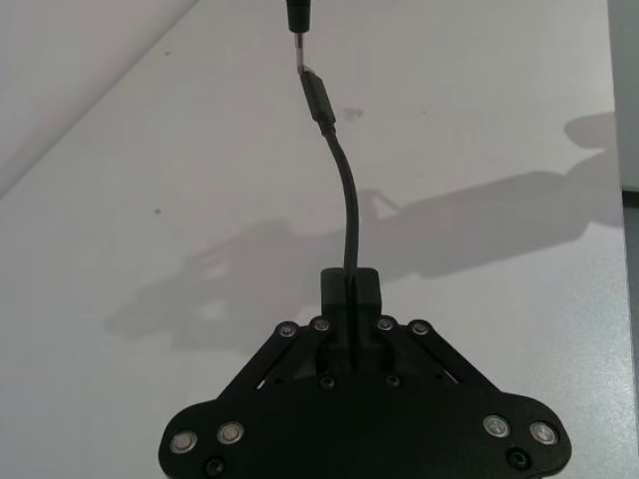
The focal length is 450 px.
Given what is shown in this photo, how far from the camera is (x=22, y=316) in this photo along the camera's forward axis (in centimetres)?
32.2

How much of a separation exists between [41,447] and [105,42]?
48.2cm

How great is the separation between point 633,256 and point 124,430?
141.0cm

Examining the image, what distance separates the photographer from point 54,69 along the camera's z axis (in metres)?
0.50

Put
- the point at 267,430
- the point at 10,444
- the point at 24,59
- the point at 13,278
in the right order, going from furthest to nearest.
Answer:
the point at 24,59, the point at 13,278, the point at 10,444, the point at 267,430

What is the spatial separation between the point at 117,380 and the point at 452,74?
0.38m

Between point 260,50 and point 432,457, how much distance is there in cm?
51.4

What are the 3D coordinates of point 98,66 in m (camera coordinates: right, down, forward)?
(-0.267, -0.210, 0.552)

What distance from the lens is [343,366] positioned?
0.14 meters

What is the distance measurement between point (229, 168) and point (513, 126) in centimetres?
23.7

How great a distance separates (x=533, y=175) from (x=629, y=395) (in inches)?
6.40

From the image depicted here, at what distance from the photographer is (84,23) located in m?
0.53

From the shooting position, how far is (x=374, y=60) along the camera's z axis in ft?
1.50

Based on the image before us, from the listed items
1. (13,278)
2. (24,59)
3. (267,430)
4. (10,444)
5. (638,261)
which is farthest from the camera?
(638,261)

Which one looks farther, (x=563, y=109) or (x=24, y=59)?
(x=24, y=59)

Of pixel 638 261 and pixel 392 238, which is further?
pixel 638 261

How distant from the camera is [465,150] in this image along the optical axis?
0.35m

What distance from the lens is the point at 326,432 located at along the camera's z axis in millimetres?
101

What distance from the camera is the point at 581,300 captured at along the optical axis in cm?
25.1

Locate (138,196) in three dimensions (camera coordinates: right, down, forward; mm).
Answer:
(-155, -37, 388)

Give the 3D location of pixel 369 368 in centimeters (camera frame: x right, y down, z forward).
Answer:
(1.7, 4.2, 14.6)

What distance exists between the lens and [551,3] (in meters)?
0.47
